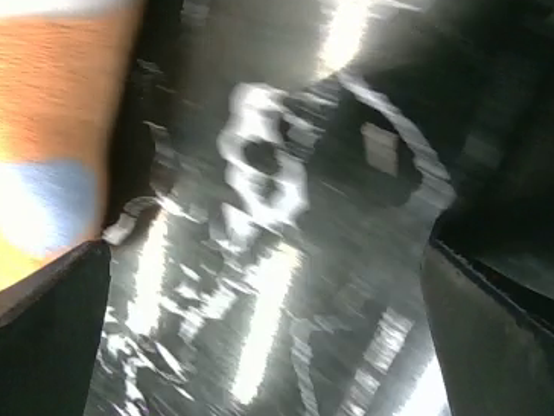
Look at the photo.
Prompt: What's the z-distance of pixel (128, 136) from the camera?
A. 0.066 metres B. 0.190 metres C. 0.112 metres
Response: B

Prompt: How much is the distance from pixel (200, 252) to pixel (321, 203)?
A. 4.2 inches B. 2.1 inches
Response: B

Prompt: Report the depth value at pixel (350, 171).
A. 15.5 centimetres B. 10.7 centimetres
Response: A

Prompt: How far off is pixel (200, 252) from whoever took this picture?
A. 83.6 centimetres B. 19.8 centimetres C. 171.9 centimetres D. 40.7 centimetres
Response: B

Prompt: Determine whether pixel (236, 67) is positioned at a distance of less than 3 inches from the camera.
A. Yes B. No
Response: B

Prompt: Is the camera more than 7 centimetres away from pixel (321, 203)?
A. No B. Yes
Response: B

